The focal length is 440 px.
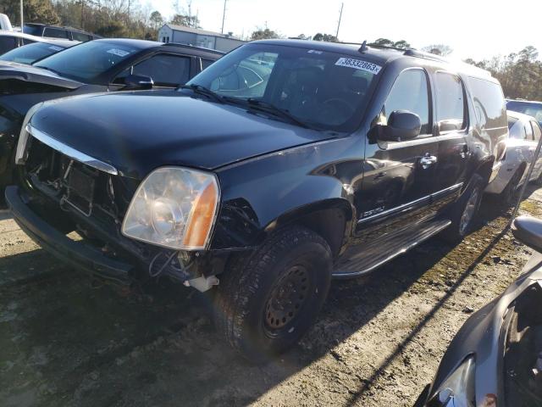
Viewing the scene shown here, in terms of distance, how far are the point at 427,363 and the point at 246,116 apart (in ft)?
6.99

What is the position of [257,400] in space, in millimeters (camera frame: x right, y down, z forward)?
(-74, 1113, 2475)

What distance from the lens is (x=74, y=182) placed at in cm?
253

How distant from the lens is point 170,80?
5781 millimetres

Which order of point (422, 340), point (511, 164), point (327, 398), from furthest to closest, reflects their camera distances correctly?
point (511, 164)
point (422, 340)
point (327, 398)

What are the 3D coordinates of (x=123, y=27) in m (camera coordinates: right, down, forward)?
(-13.19, -15.69, 39.09)

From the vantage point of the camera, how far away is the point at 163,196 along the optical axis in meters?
2.11

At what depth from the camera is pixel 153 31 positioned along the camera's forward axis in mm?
52438

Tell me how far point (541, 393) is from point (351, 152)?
5.54 ft

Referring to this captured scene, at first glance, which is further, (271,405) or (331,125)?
(331,125)

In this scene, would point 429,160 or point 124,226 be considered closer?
point 124,226

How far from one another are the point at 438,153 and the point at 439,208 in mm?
802

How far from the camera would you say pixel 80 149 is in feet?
7.65

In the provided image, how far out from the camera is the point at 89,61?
533 centimetres

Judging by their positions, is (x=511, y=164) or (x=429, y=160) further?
(x=511, y=164)

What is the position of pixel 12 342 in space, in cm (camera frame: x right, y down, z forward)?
(-152, 81, 257)

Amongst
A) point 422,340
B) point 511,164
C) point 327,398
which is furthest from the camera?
point 511,164

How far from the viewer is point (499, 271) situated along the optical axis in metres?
4.86

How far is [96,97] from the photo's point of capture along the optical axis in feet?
9.95

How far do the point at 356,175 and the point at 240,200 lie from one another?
3.39ft

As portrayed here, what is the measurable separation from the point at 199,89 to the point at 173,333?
76.1 inches

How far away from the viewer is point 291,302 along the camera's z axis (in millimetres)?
2762

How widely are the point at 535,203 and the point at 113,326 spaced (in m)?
8.22
